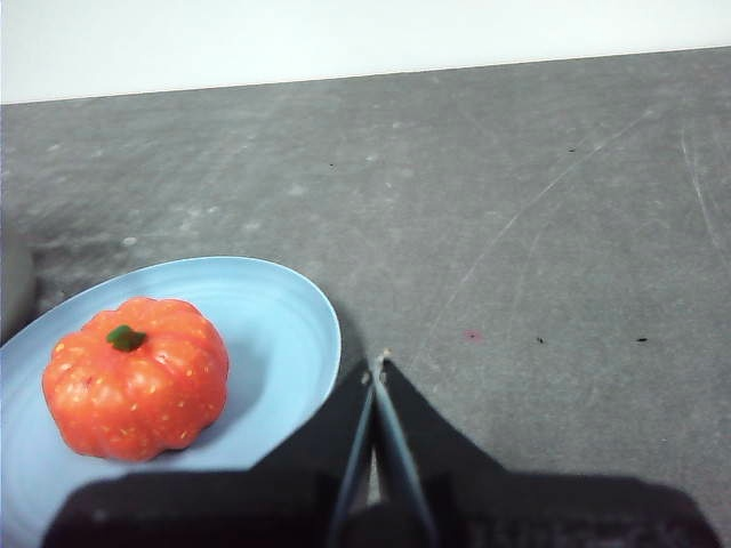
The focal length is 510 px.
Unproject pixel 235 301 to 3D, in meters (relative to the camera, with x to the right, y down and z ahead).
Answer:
(-0.091, 0.019, 0.336)

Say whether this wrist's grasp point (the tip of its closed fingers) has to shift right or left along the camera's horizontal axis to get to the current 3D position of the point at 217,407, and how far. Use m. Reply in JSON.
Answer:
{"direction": "left", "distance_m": 0.076}

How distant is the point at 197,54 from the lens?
75.2 centimetres

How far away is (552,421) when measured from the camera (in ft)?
0.80

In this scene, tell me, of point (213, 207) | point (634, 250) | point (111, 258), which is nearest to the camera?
point (634, 250)

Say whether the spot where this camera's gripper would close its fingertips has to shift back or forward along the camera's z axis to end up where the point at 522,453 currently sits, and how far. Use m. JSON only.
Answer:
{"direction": "forward", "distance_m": 0.100}

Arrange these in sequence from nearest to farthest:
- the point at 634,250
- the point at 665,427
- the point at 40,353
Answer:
the point at 665,427 → the point at 40,353 → the point at 634,250

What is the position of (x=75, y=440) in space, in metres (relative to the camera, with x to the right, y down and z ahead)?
(-0.131, 0.074, 0.228)

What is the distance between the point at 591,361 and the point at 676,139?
0.29 m

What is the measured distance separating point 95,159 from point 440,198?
0.41 meters

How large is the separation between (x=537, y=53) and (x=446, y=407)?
0.59 m

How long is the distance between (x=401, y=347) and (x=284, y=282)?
0.284ft

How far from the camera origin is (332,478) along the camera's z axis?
7.1cm

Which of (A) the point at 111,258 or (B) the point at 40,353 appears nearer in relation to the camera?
(B) the point at 40,353

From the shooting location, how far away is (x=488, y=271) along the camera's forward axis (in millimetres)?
341

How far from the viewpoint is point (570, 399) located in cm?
25.4

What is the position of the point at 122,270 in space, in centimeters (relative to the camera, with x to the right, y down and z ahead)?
(-19.2, -0.2, 39.4)

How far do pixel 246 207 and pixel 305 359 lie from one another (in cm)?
20.9

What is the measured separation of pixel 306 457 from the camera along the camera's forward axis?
8.1 cm

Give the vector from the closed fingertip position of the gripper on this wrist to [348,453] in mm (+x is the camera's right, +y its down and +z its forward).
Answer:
(-4, 4, -50)

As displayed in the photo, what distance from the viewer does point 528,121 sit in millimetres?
533

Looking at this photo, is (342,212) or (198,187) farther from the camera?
(198,187)

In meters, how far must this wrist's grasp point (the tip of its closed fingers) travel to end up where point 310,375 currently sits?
0.15

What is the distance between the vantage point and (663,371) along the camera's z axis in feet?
0.85

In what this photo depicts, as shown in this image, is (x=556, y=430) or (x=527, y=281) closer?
(x=556, y=430)

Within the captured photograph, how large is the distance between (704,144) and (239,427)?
440 mm

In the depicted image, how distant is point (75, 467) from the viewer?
0.25 m
